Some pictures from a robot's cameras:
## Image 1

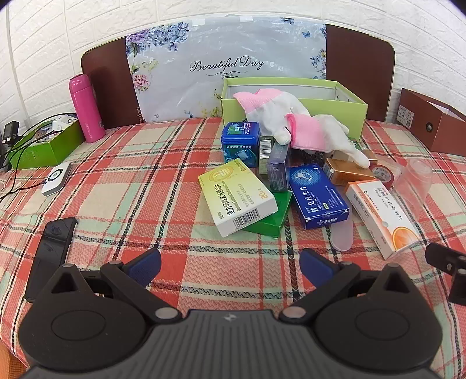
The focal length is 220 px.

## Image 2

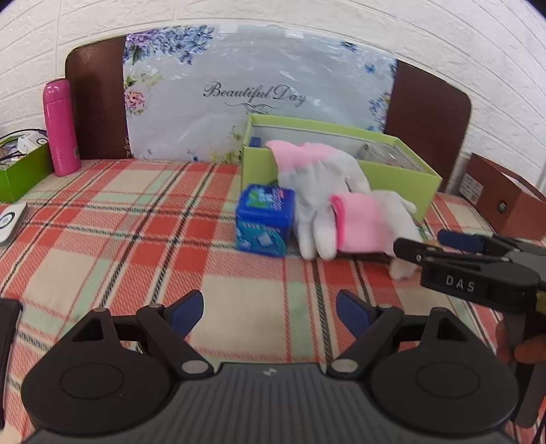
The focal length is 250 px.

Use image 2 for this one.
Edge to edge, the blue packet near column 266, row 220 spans 0.054 metres.
